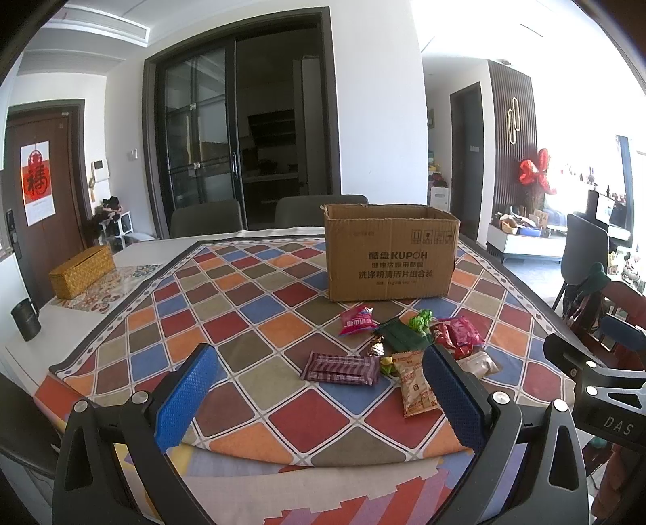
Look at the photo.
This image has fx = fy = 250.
Please report the distance between the lens and the checkered tablecloth at [133, 323].
=> 39.5 centimeters
hey which is further back, the pink packet at [357, 320] or the orange-tan packet at [413, 383]
=> The pink packet
Compute the depth of the dark purple striped bar at [342, 368] in camera coordinates.
=> 28.8 centimeters
For the dark green pouch at [399, 338] and the open-topped cardboard box at [389, 252], which is farther from the camera?
=> The open-topped cardboard box
Can you tell how far the point at [176, 170] is from the camera?
=> 165.6 centimeters
